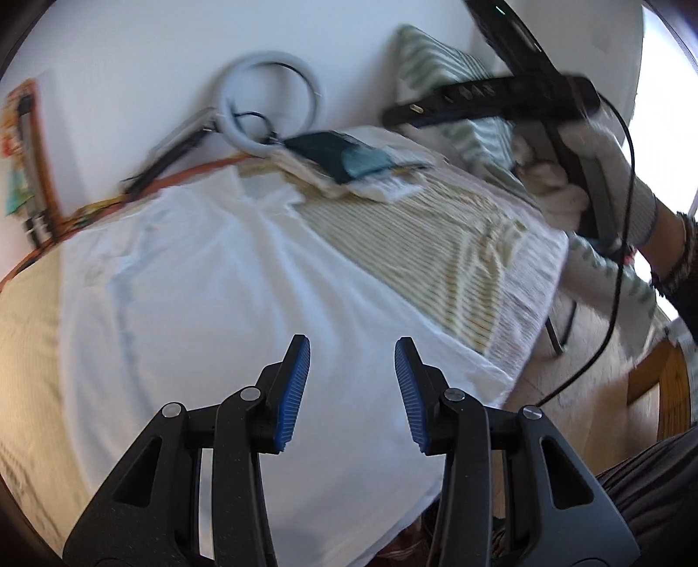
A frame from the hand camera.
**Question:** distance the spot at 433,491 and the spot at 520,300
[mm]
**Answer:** 244 millimeters

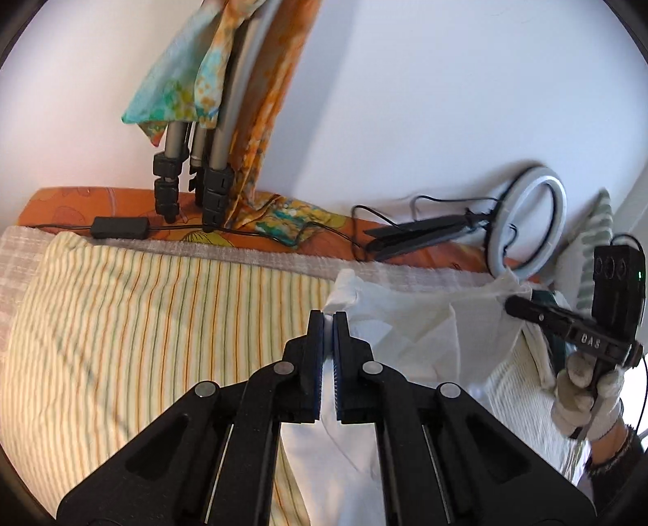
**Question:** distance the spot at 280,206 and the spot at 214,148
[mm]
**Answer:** 122 millimeters

